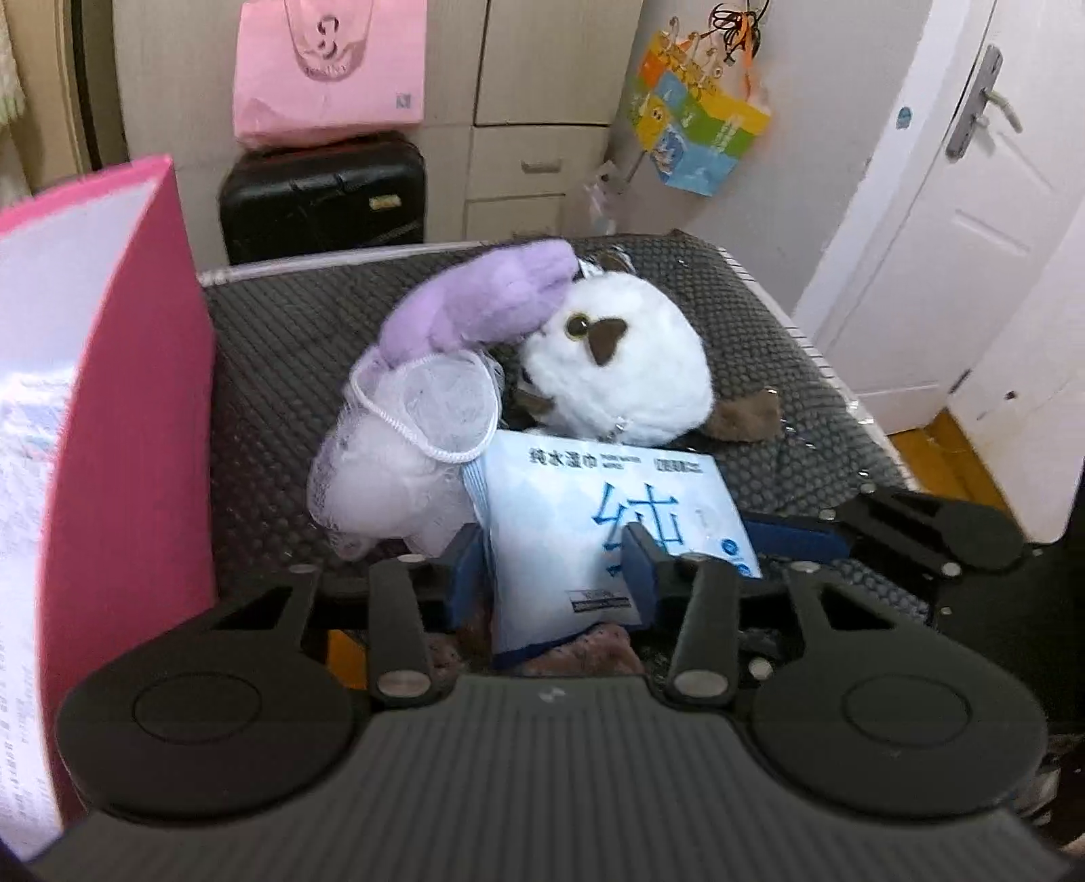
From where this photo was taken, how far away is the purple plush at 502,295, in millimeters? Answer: The camera is 181 millimeters from the purple plush at 502,295.
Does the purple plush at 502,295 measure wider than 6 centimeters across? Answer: No.
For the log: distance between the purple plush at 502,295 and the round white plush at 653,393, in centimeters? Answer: 7.1 centimeters or so.
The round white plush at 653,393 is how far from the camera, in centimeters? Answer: 20.0 centimeters from the camera.
